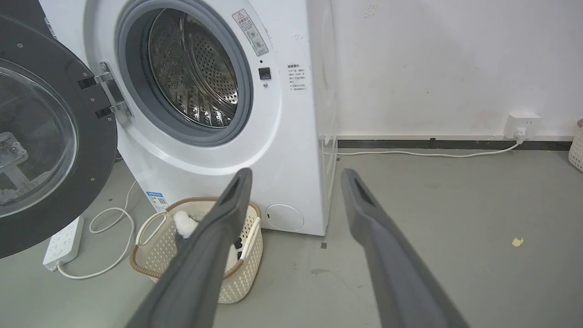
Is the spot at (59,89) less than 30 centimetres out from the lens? no
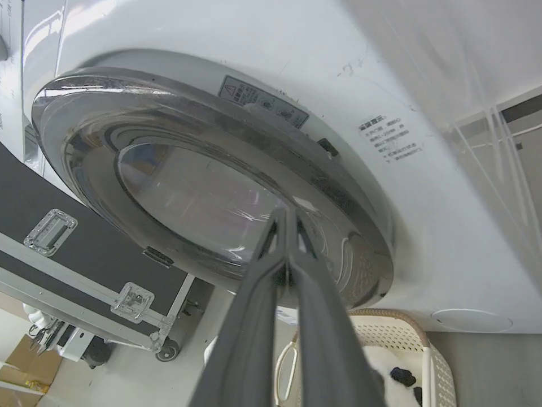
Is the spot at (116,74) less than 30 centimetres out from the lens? yes
